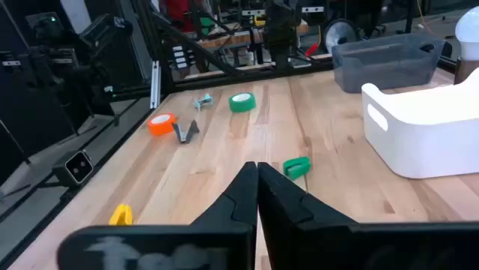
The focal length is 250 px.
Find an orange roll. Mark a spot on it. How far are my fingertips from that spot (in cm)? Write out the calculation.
Where the fingertips would meet: pixel (262, 176), depth ≈ 10.9 cm
Orange roll: pixel (160, 127), depth ≈ 52.7 cm
Ahead = object depth - fingertip depth = 52.7 - 10.9 = 41.8 cm
Right of the fingertips ≈ -17.9 cm
Down from the fingertips ≈ -3.5 cm
Distance = √(ahead² + right² + down²) = √(41.8² + (-17.9)² + (-3.5)²) = 45.6 cm
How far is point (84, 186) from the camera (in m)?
0.410
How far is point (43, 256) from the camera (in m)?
0.297
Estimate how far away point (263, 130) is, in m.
0.467
